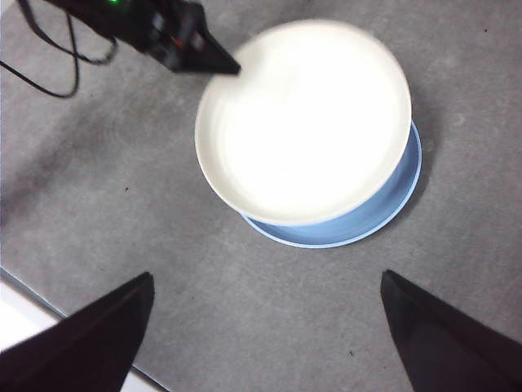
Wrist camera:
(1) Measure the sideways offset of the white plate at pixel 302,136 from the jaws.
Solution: right 1.4in
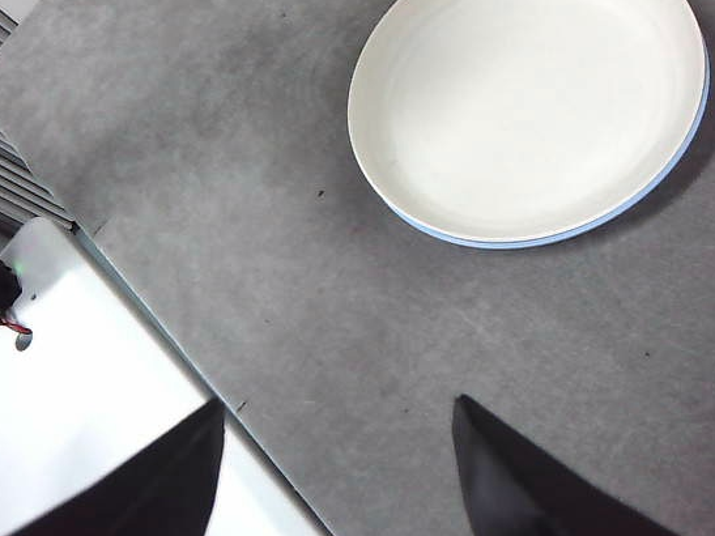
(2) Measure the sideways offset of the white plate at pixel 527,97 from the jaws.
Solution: right 4.7in
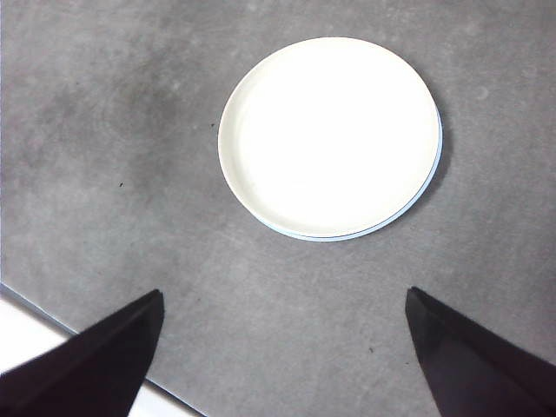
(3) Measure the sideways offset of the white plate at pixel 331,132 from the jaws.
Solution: right 1.8in
